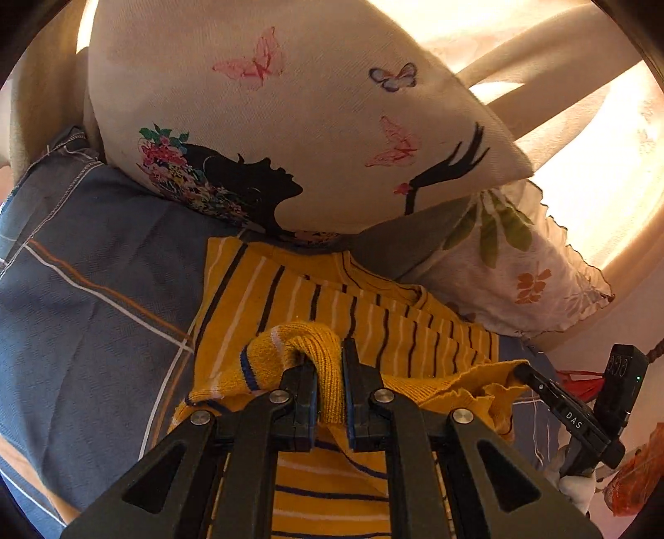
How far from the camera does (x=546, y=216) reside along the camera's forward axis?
0.258 meters

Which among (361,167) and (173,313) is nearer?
(361,167)

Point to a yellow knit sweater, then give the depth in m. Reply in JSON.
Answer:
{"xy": [374, 315], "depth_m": 0.264}

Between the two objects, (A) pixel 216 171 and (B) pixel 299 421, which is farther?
(A) pixel 216 171

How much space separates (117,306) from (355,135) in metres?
0.222

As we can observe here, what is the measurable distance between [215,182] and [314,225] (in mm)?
104

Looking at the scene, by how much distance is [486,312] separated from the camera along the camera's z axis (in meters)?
0.378

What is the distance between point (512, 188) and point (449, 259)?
5.25 inches

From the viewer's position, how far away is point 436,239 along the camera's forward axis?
314mm

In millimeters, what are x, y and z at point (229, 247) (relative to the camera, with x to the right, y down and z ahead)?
(-89, -28, 212)

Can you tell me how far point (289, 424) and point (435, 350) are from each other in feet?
0.863

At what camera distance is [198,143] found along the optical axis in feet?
0.475

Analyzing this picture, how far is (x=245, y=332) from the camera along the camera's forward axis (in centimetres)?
18.3

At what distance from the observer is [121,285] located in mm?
167

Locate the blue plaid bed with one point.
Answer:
(96, 299)

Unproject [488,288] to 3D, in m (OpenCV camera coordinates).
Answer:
(0.230, 0.013, 0.324)

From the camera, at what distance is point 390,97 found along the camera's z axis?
115 millimetres

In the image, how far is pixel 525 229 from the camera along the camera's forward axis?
23.6 cm

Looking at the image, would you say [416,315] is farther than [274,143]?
Yes
